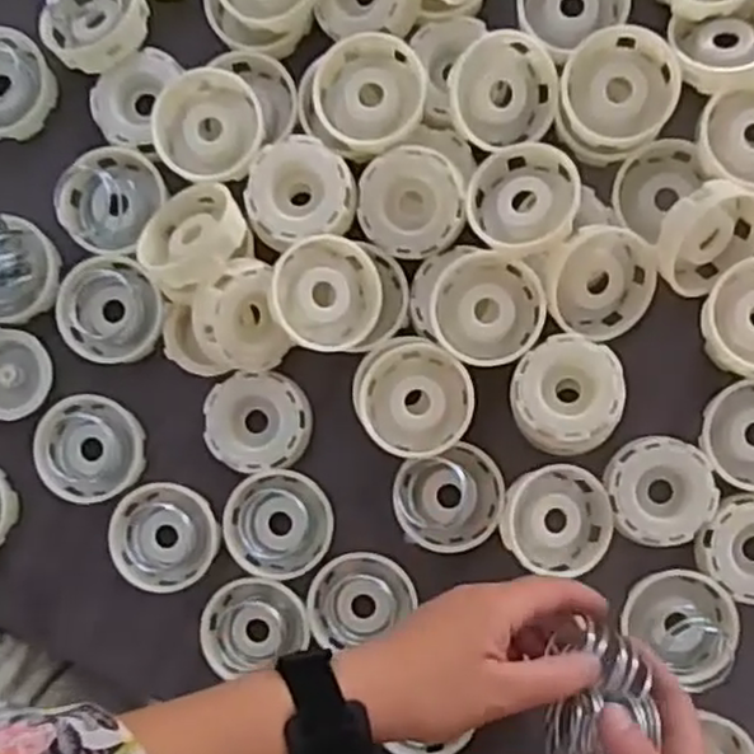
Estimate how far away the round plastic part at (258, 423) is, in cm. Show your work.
Edge pixels: (204, 421), (313, 421)
Actual size: about 6.9 cm
Apparent size = 313 - 204 = 109 px
Focal length: about 880 px
Depth = focal length * actual size / apparent size = 880 * 6.9 / 109 = 55.7 cm
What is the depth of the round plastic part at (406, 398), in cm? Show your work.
Edge pixels: (352, 398), (475, 398)
Actual size: about 7.4 cm
Apparent size = 475 - 352 = 123 px
Depth = focal length * actual size / apparent size = 880 * 7.4 / 123 = 52.9 cm
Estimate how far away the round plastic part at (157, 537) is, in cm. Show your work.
Edge pixels: (107, 537), (220, 537)
Actual size: about 7.1 cm
Apparent size = 220 - 107 = 113 px
Depth = focal length * actual size / apparent size = 880 * 7.1 / 113 = 55.3 cm
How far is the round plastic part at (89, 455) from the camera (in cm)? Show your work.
Edge pixels: (32, 449), (145, 449)
Actual size: about 7.2 cm
Apparent size = 145 - 32 = 113 px
Depth = focal length * actual size / apparent size = 880 * 7.2 / 113 = 56.1 cm
